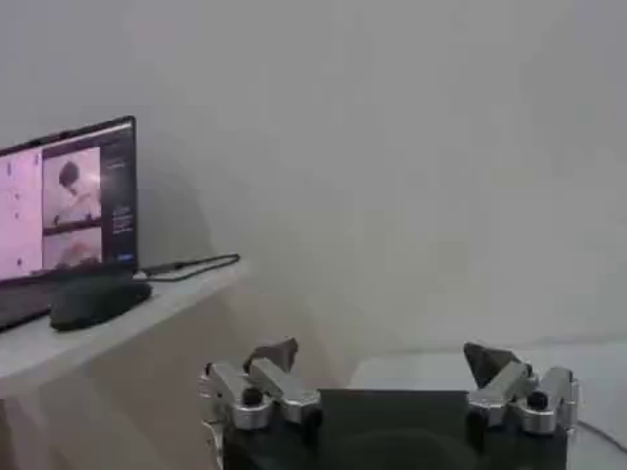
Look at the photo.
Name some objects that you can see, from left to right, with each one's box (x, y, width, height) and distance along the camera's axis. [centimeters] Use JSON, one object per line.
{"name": "black computer mouse", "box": [50, 277, 101, 55], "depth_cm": 41.1}
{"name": "black cable", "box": [139, 253, 102, 29], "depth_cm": 66.8}

